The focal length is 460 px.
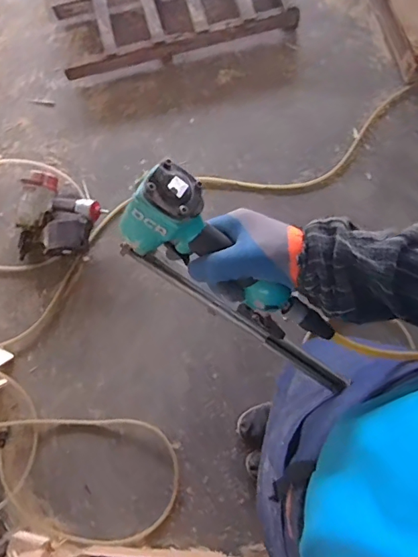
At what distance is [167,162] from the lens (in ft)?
1.44

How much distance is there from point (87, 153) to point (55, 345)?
0.70 m

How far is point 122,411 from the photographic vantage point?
1533 mm

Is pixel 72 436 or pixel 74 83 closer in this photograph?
pixel 72 436

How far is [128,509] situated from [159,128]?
132.8 centimetres

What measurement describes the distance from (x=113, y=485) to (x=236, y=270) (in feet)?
4.01

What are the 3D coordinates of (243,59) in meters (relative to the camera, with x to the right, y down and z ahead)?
(0.134, -0.852, 1.788)

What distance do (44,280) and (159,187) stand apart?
4.280 feet

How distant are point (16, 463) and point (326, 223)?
1368 millimetres

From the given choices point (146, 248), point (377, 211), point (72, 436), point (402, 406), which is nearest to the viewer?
point (402, 406)

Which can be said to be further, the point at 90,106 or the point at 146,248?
the point at 90,106

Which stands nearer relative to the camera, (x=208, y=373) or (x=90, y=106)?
(x=208, y=373)

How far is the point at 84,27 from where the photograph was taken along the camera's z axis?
1822 mm

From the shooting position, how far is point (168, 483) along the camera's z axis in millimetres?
1434

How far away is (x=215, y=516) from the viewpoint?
1.42 meters

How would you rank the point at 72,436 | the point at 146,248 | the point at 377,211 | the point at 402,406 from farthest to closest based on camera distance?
the point at 377,211 → the point at 72,436 → the point at 146,248 → the point at 402,406

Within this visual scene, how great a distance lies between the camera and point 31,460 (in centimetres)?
144.7

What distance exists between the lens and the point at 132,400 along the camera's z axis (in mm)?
1552

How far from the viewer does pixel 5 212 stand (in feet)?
5.46

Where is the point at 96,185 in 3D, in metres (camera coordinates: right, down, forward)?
(-0.400, -0.332, 1.647)

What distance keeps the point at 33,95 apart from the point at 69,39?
10.55 inches

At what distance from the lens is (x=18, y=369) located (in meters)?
1.50

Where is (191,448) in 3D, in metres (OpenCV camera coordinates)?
(-0.055, 0.532, 1.455)
